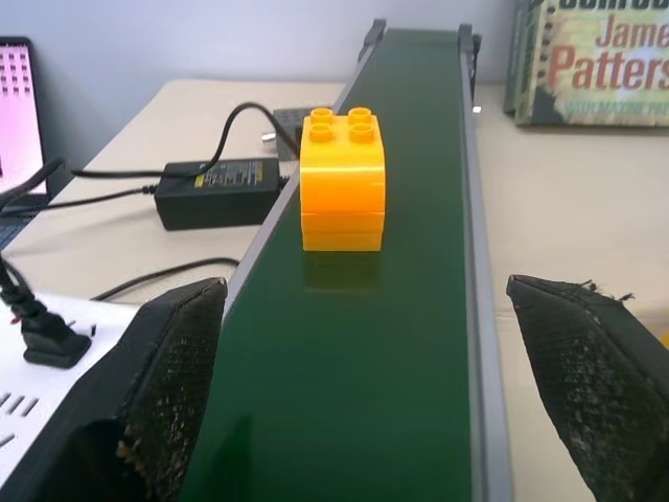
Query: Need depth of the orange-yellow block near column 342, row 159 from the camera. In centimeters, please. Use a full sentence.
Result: The estimated depth of the orange-yellow block near column 342, row 159 from the camera is 14.7 centimeters.
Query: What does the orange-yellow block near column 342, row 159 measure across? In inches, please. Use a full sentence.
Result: The width of the orange-yellow block near column 342, row 159 is 1.2 inches.
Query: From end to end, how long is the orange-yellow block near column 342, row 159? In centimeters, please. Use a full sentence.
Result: Measured end to end, the orange-yellow block near column 342, row 159 is approximately 5.5 centimeters.
